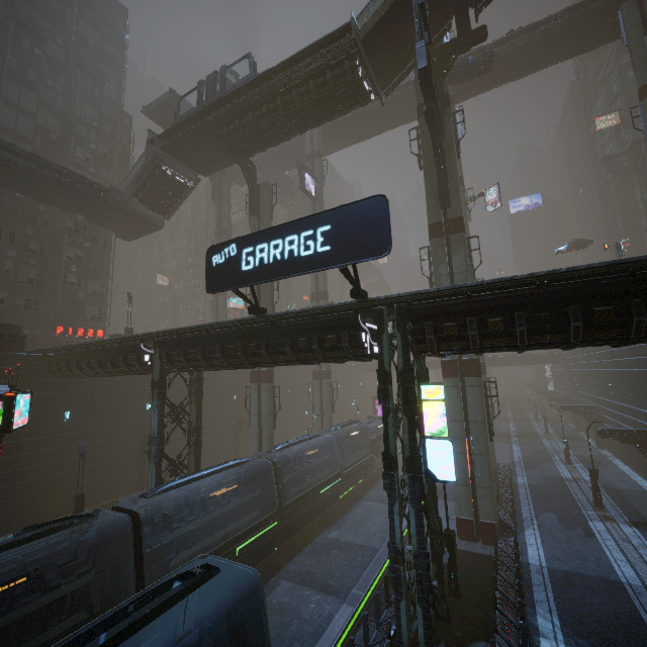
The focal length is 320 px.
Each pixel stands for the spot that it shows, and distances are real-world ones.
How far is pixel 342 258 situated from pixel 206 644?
10000mm

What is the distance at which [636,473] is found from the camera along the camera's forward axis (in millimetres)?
28500

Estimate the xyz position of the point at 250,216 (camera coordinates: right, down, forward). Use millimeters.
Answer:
(-6754, -9829, 29812)

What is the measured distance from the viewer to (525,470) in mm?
30531

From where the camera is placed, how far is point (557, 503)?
74.8ft

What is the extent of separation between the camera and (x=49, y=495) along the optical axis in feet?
77.6

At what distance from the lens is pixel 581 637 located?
1151 centimetres

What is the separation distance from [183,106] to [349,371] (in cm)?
5441

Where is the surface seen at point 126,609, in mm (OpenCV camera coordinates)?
(-3775, 5483, 6211)

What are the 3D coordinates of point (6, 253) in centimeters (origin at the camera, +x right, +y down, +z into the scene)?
(-2985, -662, 3047)

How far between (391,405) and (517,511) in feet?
57.8

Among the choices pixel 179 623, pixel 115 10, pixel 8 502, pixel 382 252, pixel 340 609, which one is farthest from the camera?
pixel 115 10

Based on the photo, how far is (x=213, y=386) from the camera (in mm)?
37938

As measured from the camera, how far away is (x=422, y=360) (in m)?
13.4

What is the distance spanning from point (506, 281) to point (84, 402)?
30.9m

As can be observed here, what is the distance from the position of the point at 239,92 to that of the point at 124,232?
20442 mm

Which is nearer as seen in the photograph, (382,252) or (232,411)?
(382,252)

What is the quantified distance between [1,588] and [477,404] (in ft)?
67.1

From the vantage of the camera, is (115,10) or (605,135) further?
(605,135)

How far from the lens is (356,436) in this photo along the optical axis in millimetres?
31312

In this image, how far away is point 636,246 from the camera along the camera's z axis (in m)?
57.6

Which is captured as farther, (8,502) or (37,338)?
(37,338)

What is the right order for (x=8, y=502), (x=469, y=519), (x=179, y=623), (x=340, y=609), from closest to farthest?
(x=179, y=623)
(x=340, y=609)
(x=469, y=519)
(x=8, y=502)
